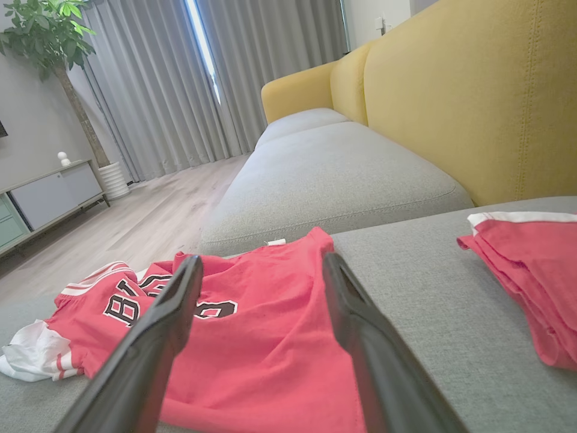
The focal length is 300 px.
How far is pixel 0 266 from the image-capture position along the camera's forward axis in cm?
192.7

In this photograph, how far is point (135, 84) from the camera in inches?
134.96

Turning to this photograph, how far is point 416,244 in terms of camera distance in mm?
346

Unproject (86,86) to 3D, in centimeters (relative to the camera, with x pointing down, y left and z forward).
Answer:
(-150.2, 231.9, 327.7)

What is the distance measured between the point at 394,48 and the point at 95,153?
3159 mm

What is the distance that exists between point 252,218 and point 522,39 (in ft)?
1.668

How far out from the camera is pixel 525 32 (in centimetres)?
45.0

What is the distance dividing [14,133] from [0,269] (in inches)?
47.71

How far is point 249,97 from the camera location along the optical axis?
3513 millimetres

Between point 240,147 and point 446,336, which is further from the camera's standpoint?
point 240,147

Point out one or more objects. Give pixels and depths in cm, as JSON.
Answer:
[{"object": "mustard-yellow backrest", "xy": [504, 89], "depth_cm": 49.3}, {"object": "leafy plant", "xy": [48, 30], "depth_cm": 249.2}]

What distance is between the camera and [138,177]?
150.69 inches

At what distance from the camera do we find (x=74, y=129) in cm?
298.8

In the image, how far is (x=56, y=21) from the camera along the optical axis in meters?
2.533

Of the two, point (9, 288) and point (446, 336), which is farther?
point (9, 288)

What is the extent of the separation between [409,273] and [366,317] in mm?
236

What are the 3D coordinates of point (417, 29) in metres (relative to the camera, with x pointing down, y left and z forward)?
(-0.469, -0.322, 0.805)

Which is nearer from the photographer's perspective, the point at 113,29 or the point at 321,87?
the point at 321,87
